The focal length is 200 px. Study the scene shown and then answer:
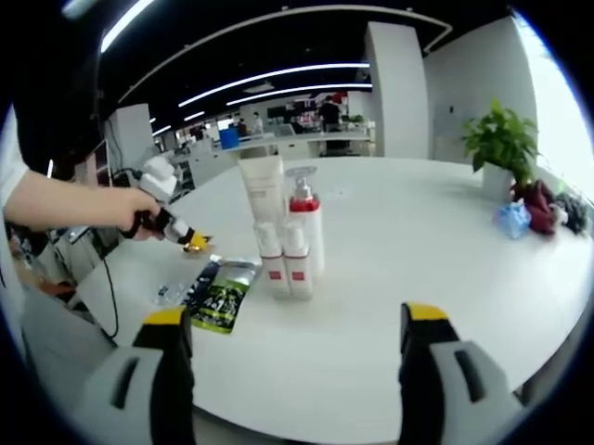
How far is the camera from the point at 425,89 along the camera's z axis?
5.624 feet

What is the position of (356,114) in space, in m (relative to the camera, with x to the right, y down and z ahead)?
(1.752, -3.031, 4.704)

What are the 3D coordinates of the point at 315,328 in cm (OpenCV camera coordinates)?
(2.5, 13.5, 21.6)

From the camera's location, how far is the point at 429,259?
283 millimetres

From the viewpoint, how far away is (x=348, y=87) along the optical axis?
14.343ft

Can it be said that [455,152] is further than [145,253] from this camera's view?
Yes

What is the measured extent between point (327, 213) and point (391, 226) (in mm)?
163

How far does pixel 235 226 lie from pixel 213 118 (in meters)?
5.731

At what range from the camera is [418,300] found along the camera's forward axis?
218 mm

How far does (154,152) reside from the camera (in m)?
3.200

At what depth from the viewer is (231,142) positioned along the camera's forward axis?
2.787 metres

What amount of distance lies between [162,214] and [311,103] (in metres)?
4.994

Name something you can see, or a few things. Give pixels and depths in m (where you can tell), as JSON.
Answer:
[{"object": "potted plant", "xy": [501, 144]}, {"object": "red-capped pump bottle", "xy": [306, 222], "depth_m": 0.240}, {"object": "small clear packet", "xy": [170, 293]}, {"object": "gold sachet", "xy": [195, 245], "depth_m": 0.331}, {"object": "tall white tube", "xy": [263, 188], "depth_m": 0.245}]

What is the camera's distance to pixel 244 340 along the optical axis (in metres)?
0.208

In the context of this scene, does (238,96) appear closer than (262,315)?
No

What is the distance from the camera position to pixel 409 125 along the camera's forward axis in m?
2.077

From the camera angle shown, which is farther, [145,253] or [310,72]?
[310,72]

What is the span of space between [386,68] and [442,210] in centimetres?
250.4
